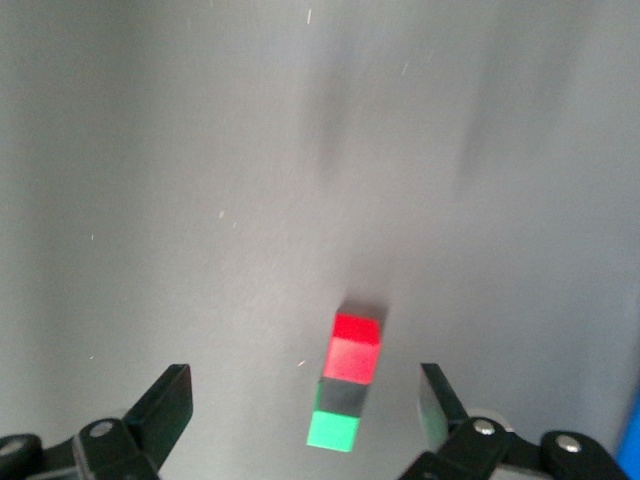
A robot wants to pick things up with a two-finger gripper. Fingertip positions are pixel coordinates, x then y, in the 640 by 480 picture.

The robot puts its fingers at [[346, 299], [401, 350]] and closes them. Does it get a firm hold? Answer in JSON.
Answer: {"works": false, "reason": "slips"}

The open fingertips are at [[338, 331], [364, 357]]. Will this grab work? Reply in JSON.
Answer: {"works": false, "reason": "too_narrow"}

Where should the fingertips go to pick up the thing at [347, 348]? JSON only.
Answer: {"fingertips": [[310, 364], [384, 377]]}

